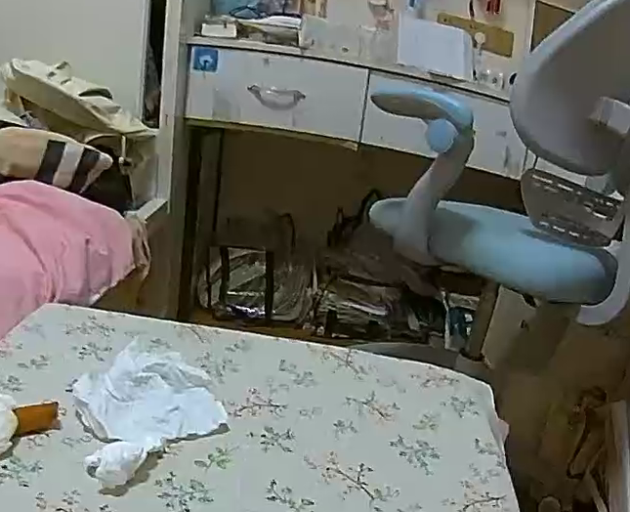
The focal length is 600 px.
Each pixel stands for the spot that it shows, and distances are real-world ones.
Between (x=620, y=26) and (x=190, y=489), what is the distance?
0.802m

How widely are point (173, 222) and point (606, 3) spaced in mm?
1133

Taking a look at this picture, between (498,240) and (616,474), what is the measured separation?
0.522m

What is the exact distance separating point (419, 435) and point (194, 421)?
0.209 metres

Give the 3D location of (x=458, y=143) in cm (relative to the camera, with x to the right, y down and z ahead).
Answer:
(20.0, -16.2, 81.1)

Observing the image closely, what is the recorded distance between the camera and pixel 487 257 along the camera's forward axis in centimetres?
85.9

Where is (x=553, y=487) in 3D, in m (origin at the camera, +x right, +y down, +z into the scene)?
(0.520, 0.440, 1.130)

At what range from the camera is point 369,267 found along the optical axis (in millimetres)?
1825

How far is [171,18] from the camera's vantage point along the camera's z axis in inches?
50.62

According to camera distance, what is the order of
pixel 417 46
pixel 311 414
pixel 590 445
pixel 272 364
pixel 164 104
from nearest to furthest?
pixel 311 414, pixel 272 364, pixel 590 445, pixel 164 104, pixel 417 46

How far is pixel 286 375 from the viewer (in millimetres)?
598

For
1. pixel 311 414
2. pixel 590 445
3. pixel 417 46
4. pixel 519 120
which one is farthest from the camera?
pixel 417 46

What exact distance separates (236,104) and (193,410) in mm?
1044

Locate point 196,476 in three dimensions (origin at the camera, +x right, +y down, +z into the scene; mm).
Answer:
(-87, 165, 424)

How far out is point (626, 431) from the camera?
99.1cm

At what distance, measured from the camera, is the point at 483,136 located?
1422mm

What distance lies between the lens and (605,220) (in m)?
0.848

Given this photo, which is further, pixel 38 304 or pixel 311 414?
pixel 38 304

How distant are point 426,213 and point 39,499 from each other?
2.216ft

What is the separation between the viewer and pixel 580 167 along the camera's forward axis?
2.681 feet

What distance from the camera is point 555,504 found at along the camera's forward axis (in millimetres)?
1121

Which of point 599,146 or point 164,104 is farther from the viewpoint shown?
point 164,104

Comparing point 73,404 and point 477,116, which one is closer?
point 73,404
